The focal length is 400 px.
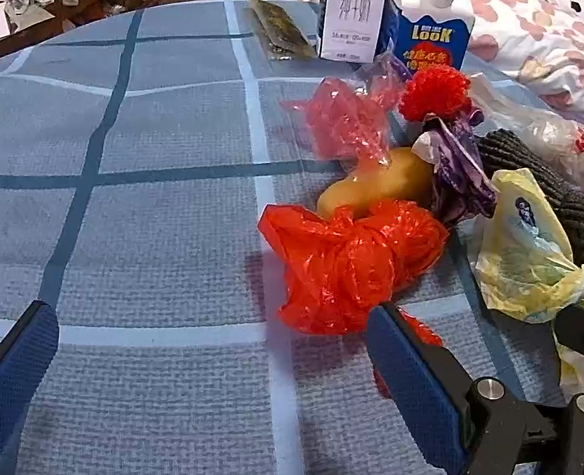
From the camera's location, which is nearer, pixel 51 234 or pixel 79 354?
pixel 79 354

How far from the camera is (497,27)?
679 mm

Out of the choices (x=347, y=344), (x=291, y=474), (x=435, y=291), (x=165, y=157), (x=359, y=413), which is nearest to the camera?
(x=291, y=474)

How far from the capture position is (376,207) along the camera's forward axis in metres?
0.184

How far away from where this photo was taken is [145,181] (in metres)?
0.220

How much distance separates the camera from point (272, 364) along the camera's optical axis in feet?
0.528

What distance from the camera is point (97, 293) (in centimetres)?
16.8

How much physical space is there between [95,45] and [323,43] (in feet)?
0.732

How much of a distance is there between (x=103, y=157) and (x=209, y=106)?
89mm

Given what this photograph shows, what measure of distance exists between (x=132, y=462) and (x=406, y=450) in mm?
102

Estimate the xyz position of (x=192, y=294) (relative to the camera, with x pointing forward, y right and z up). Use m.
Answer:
(0.177, -0.044, -0.026)

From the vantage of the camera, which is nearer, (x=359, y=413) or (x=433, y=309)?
(x=359, y=413)

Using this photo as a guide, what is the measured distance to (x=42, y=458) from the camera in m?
0.112

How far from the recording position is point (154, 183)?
0.220 metres

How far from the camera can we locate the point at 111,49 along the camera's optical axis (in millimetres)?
324

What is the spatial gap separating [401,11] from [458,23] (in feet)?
0.182

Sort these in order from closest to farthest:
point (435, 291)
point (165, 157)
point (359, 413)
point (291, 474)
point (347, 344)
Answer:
point (291, 474), point (359, 413), point (347, 344), point (435, 291), point (165, 157)

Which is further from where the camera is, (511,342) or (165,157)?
(165,157)

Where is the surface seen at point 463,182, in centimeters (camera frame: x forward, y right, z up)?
(18.5, 8.6, 2.5)

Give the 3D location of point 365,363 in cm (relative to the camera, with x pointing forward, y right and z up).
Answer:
(16.5, 3.3, -5.4)

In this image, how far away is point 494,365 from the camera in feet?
0.541

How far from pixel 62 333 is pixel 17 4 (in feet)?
4.206

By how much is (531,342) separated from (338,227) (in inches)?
4.77
